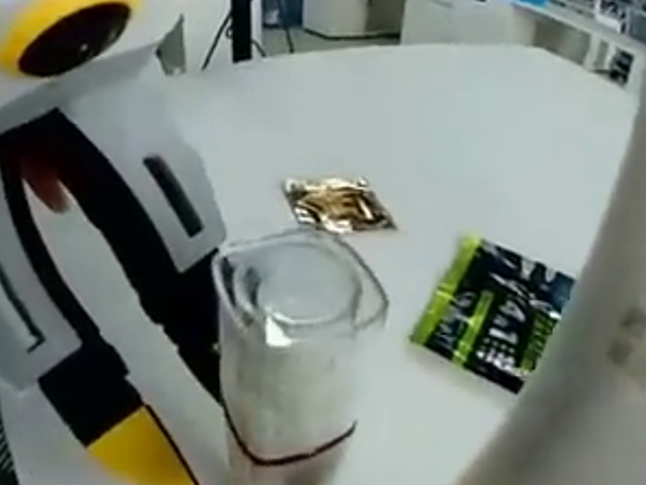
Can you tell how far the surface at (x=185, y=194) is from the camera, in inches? 5.0 in.
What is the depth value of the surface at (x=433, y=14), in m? 2.595 m.
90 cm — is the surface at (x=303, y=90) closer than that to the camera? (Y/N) Y.
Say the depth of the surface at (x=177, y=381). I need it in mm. 194 mm.
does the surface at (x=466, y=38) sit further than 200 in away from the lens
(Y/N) N.
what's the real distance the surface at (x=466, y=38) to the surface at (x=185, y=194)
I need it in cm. 280.7 cm.
